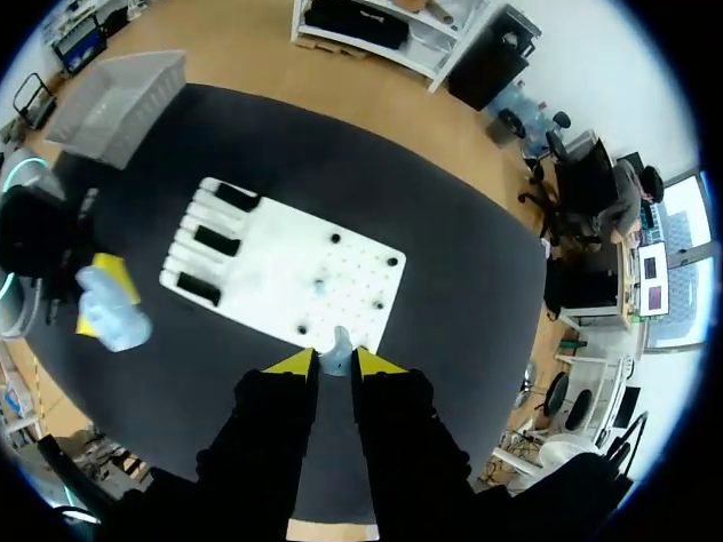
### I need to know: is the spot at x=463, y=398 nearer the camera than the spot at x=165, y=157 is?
Nope

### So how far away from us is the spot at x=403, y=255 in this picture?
32.9 cm

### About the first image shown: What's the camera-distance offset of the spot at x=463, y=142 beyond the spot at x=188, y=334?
114.8 cm

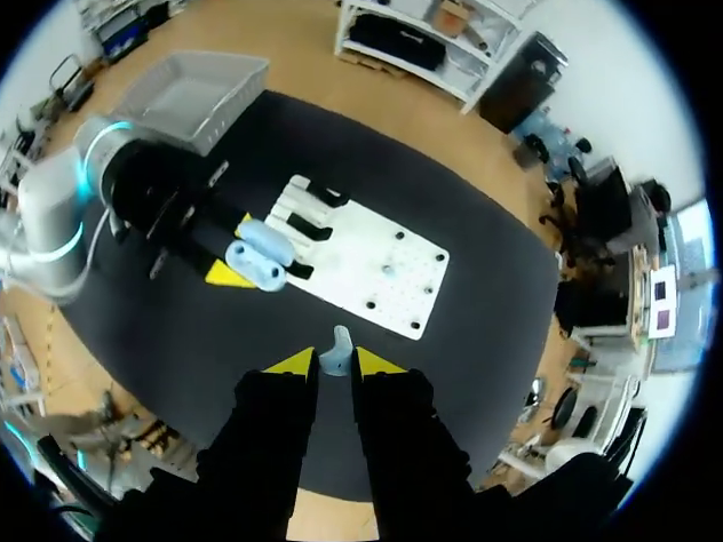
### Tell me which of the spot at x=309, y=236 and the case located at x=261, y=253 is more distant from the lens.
The spot at x=309, y=236

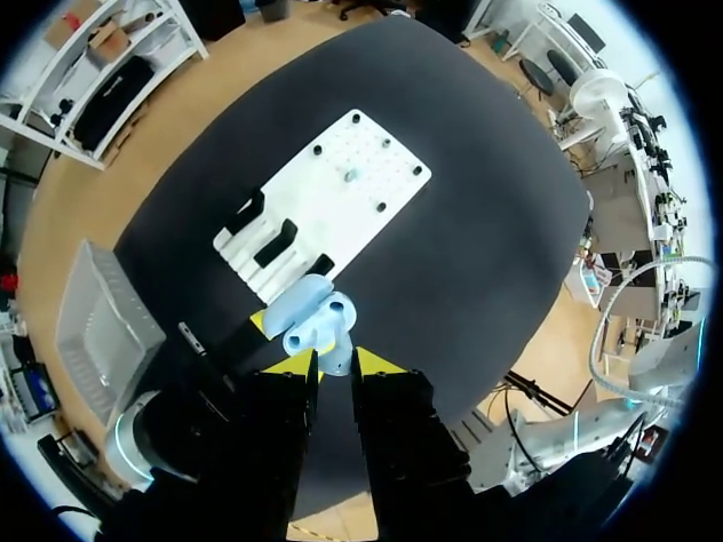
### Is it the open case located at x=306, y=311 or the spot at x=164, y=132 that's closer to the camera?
The open case located at x=306, y=311

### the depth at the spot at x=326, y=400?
31.7 cm

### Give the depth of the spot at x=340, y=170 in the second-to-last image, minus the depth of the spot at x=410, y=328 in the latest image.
6.1 cm

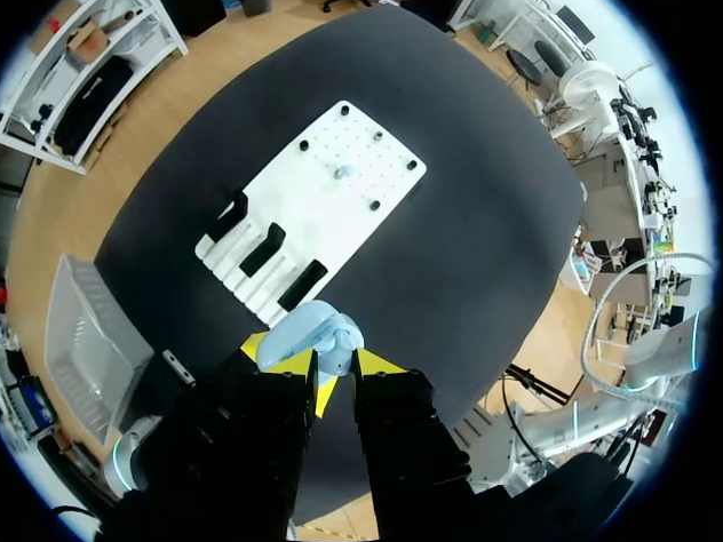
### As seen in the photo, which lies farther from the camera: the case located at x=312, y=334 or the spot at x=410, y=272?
The spot at x=410, y=272

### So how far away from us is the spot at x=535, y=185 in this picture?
35.5 cm

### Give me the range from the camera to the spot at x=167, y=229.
25.5 cm

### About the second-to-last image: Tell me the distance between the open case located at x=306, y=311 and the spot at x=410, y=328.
22.9 cm

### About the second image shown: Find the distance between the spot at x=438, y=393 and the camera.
37.1 cm

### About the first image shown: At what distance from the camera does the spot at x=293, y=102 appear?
110.4 cm

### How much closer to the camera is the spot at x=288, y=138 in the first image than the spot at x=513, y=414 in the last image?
10.0 cm

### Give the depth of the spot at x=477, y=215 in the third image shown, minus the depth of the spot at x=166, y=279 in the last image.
8.5 cm

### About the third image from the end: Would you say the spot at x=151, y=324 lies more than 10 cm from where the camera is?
Yep

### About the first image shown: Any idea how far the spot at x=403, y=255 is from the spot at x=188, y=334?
30.7 cm

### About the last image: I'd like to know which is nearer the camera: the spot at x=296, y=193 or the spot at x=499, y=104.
The spot at x=296, y=193

